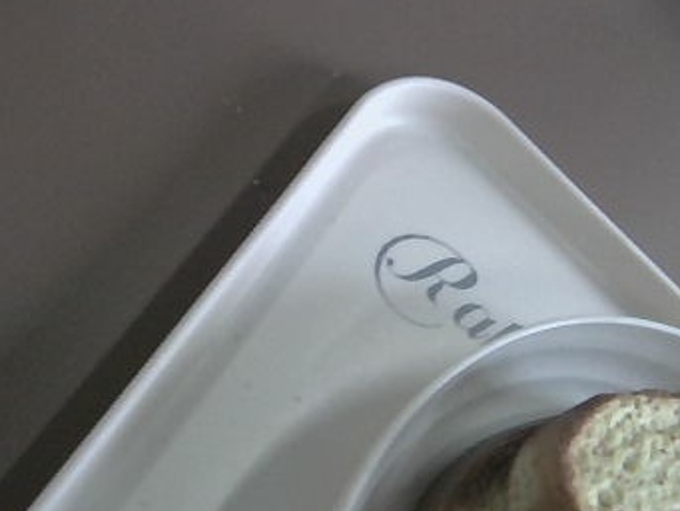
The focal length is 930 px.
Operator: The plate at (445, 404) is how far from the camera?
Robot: 218 millimetres
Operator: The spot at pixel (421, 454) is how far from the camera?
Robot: 213 millimetres
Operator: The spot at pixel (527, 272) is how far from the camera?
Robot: 259 millimetres
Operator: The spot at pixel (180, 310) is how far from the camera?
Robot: 204 millimetres
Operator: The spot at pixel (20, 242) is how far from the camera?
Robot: 191 millimetres
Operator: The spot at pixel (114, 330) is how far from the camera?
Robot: 194 millimetres
